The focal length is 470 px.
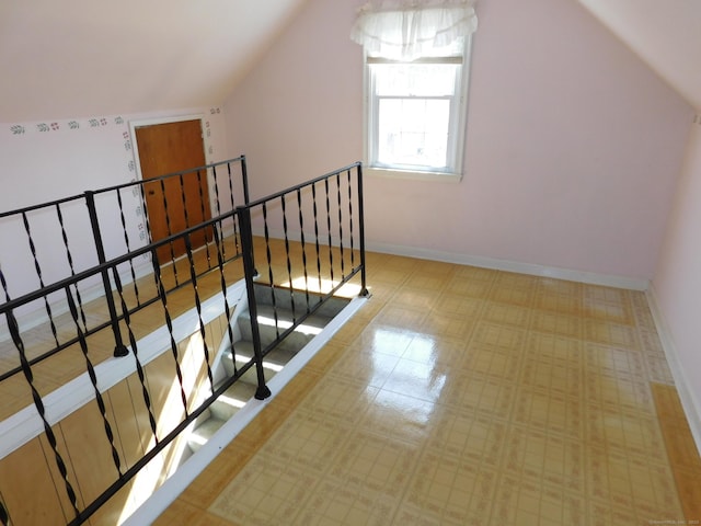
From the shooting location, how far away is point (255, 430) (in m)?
2.35

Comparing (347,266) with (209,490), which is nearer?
(209,490)

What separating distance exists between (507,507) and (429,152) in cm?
313

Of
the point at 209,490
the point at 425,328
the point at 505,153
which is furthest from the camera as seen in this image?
the point at 505,153

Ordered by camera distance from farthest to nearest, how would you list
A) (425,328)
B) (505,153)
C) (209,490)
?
(505,153)
(425,328)
(209,490)

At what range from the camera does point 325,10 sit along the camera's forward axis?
166 inches

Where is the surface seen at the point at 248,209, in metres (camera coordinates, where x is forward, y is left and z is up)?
(2.20, 0.48, 0.25)

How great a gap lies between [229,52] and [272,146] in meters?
1.05

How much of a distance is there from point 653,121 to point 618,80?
392 mm

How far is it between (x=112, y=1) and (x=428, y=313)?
2.84m

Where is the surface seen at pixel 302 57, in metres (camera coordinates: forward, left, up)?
(4.47, 0.45, 1.96)

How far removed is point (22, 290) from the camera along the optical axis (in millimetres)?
3406

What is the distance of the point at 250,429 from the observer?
2357 millimetres

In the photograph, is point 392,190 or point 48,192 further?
point 392,190

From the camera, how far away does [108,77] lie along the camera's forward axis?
339 cm

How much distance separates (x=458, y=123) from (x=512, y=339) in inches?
77.0

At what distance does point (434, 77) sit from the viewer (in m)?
4.05

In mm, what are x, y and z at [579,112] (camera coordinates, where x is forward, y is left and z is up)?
(3629, -1775, 1165)

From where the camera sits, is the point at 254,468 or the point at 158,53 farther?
the point at 158,53

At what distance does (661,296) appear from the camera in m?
3.40

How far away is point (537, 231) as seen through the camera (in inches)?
160

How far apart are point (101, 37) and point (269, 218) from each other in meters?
2.55

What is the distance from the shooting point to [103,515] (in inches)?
123
